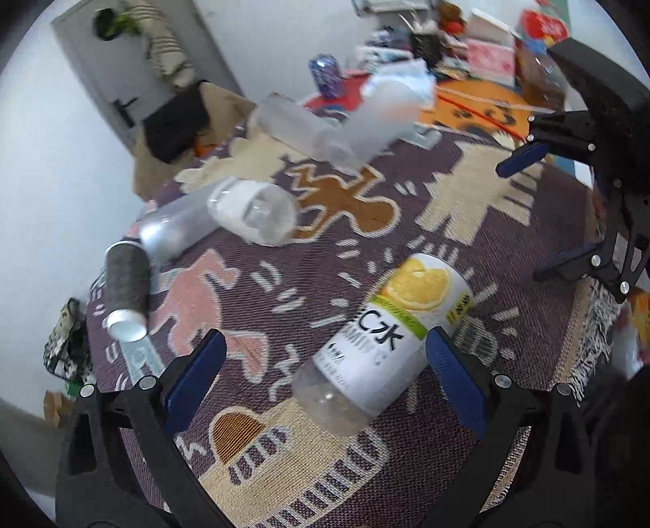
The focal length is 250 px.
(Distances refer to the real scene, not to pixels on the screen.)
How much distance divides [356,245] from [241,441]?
0.742 ft

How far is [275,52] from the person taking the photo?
101.3cm

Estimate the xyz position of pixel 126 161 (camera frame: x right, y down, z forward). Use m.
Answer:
(-1.253, -0.628, 1.116)

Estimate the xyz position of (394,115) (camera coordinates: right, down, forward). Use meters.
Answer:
(0.100, -0.207, 0.306)

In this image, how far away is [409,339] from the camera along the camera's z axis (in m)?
0.14

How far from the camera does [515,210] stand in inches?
8.57

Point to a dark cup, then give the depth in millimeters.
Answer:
(125,292), 261 millimeters

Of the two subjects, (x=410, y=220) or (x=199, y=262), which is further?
(x=199, y=262)

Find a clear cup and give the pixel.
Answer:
(254, 211)

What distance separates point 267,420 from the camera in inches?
7.10

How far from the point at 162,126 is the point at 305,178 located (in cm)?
79.6

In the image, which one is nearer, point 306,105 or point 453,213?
point 453,213

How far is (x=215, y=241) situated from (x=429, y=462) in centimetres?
35.8

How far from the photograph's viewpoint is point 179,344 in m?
0.25

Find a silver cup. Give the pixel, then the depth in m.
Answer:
(170, 232), 0.297 m

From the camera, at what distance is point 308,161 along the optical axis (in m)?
0.37

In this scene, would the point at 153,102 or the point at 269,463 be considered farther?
the point at 153,102

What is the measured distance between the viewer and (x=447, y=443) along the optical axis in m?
0.13

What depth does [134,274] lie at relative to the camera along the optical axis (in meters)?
0.29

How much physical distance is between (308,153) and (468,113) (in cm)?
31.7

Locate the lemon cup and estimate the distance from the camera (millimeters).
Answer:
(386, 341), 137 millimeters
